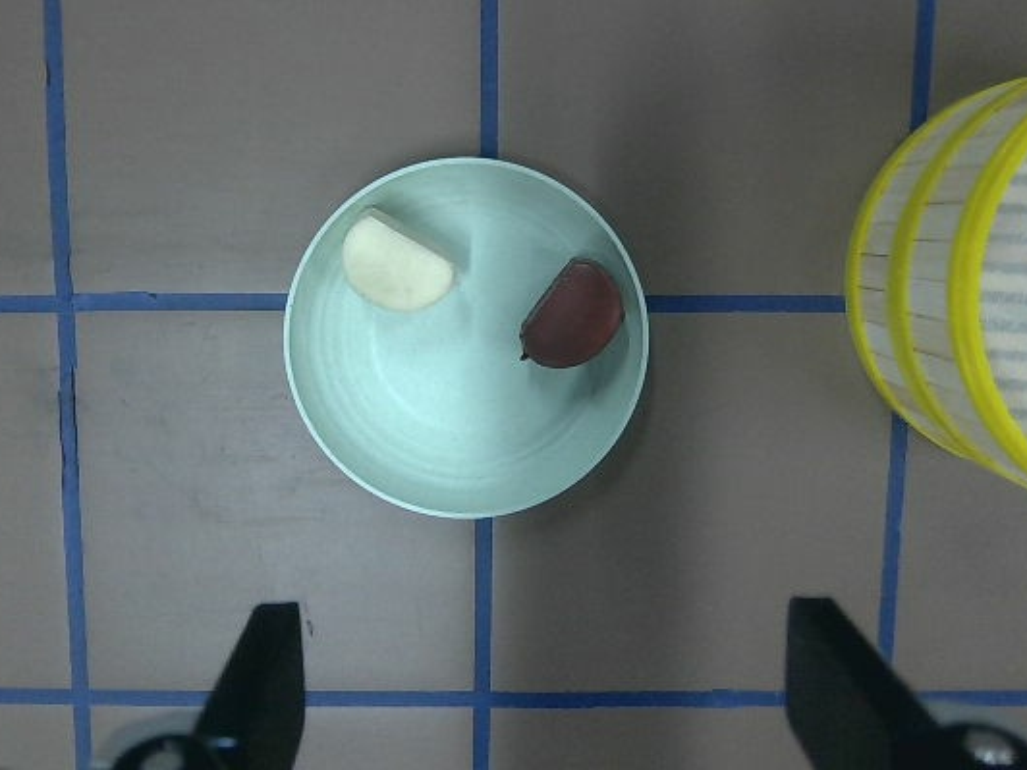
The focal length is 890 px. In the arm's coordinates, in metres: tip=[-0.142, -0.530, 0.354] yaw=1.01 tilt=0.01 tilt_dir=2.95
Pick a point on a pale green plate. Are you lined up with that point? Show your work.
Pale green plate: pixel (423, 404)
Where the gripper would land: (495, 352)
Offset right in the image ≈ -0.041 m
Offset up in the image ≈ -0.031 m
Image right, in the arm's axes = (cos(yaw), sin(yaw)) = (cos(1.01), sin(1.01)) = (0.532, 0.847)
Image up, in the arm's axes = (-sin(yaw), cos(yaw)) = (-0.847, 0.532)
Move = offset right * image right + offset up * image up = -0.041 * (0.532, 0.847) + (-0.031) * (-0.847, 0.532) = (0.004, -0.051) m
New position = tip + move = (-0.142, -0.530) + (0.004, -0.051) = (-0.138, -0.581) m
Distance to move = sqrt(0.004^2 + (-0.051)^2) = 0.051 m
Lined up (within 0.02 m)? 0.051 >= 0.02, so no
